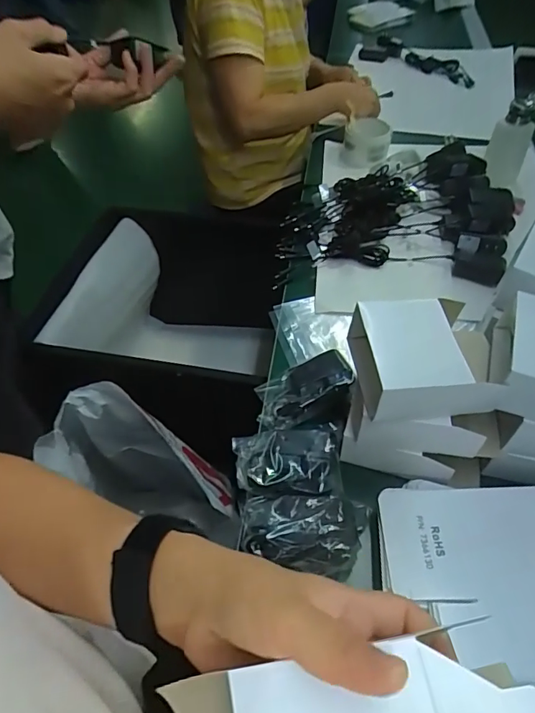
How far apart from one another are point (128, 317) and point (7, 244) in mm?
457

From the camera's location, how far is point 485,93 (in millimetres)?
1153

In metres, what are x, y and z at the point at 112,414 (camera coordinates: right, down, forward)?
(-0.258, 0.096, 0.779)

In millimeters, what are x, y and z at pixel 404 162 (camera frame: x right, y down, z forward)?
(251, -355, 860)

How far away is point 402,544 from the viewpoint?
16.85 inches

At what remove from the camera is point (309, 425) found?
0.536 meters

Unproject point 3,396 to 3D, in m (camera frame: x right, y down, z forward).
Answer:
(-0.382, 0.058, 0.680)

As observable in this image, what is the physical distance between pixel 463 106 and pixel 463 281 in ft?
2.247

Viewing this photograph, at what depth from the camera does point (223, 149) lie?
3.265 feet

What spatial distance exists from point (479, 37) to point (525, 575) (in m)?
1.873

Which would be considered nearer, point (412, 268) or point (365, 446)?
point (365, 446)

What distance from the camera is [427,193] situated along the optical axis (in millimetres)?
799

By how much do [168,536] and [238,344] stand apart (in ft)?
3.118

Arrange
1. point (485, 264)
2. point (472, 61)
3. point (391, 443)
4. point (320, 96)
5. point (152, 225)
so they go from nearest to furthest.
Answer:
point (391, 443) < point (485, 264) < point (320, 96) < point (152, 225) < point (472, 61)

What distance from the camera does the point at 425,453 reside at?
1.548 ft

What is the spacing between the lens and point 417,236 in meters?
0.763

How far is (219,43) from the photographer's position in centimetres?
82.9

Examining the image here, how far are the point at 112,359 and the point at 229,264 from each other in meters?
0.473

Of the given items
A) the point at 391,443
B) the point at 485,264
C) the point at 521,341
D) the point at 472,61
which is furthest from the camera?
the point at 472,61

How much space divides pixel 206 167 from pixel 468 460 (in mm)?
845

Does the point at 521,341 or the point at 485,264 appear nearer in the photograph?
the point at 521,341

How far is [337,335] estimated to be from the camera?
649 mm

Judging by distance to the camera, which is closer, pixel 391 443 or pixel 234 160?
pixel 391 443
